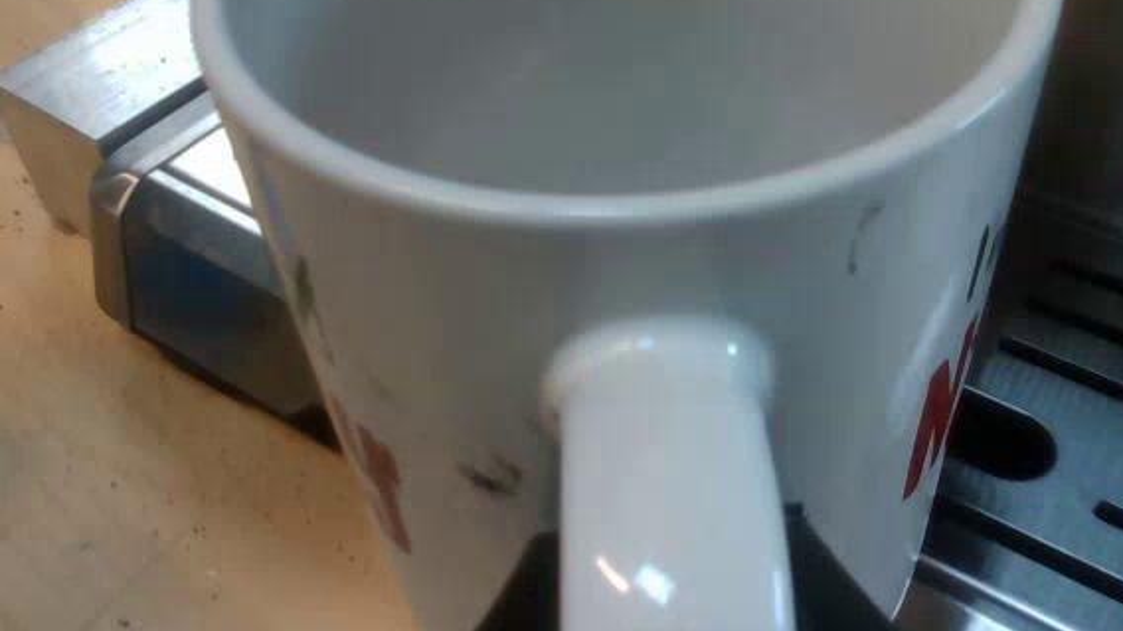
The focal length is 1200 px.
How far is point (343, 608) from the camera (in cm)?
29.1
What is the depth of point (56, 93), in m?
0.351
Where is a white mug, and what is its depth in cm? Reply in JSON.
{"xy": [629, 141], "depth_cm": 17.0}
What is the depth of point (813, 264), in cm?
9.7
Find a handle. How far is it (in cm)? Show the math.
Position in the image: (679, 610)
Edges: (561, 565), (786, 551)
Span in the image = sqrt((786 - 561)**2 + (565 - 551)**2) = 225 px
True span ~ 1.5 cm
Distance = focal length * true span / span in the image = 1200 * 1.5 / 225 = 8.0 cm
